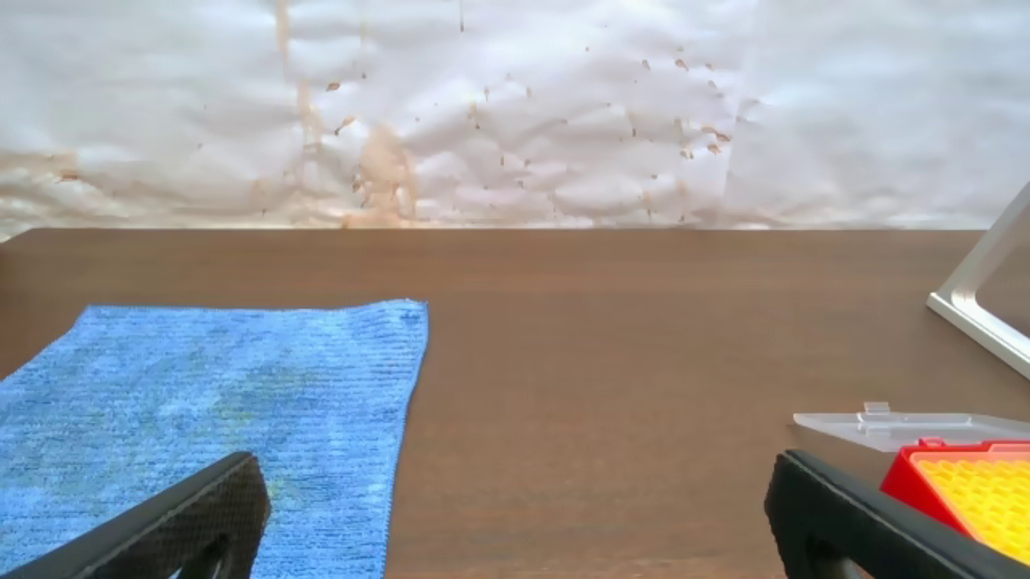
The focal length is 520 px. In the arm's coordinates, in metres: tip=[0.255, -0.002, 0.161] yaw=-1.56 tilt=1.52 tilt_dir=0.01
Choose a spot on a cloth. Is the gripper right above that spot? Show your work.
Cloth: pixel (169, 386)
Spot straight below the gripper: below the image
Gap right in the image ~ -0.247 m
Gap up in the image ~ 0.205 m
Image right, in the arm's axes = (cos(yaw), sin(yaw)) = (cos(-1.56), sin(-1.56)) = (0.011, -1.000)
Image up, in the arm's axes = (-sin(yaw), cos(yaw)) = (1.000, 0.011)
Move = gap right * image right + gap up * image up = -0.247 * (0.011, -1.000) + 0.205 * (1.000, 0.011) = (0.202, 0.249) m
New position = tip + move = (0.255, -0.002) + (0.202, 0.249) = (0.457, 0.247) m
Length of the move = sqrt(0.202**2 + 0.249**2) = 0.321 m
Lined up (within 0.02 m)? 0.321 >= 0.02, so no
